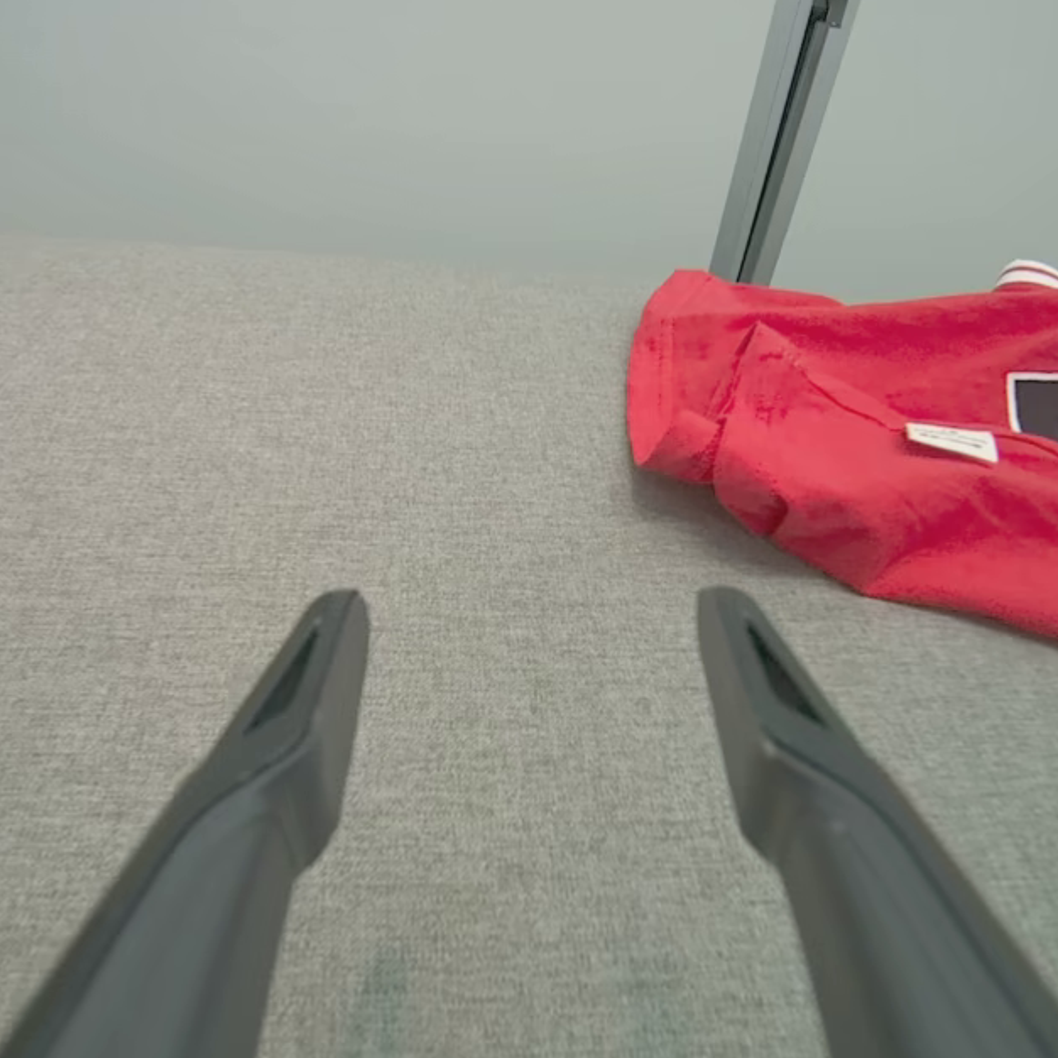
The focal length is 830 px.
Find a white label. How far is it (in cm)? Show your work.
Location: (962, 441)
Opposite edges: (906, 426), (998, 449)
Size in pixels = √((998 − 906)² + (449 − 426)²) = 95 px
Real size ≈ 2.8 cm
Distance = focal length × real size ÷ size in pixels = 830 × 2.8 ÷ 95 = 24.5 cm
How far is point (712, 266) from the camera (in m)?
0.749
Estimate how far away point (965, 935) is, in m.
0.061
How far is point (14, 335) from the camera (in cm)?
30.5
